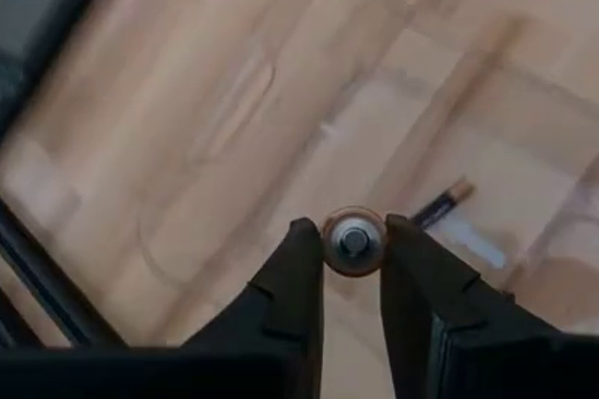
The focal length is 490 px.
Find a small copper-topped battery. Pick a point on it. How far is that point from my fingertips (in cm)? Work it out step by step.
Where the fingertips would meet: at (335, 243), depth ≈ 11.0 cm
Small copper-topped battery: at (355, 228), depth ≈ 9.4 cm
Ahead = object depth - fingertip depth = 9.4 - 11.0 = -1.6 cm
Right of the fingertips ≈ 0.2 cm
Down from the fingertips ≈ -0.6 cm
Straight-line distance = √(ahead² + right² + down²) = √((-1.6)² + 0.2² + (-0.6)²) = 1.7 cm
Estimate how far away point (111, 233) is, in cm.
37.5
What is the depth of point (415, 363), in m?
0.071
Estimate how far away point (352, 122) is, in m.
0.317
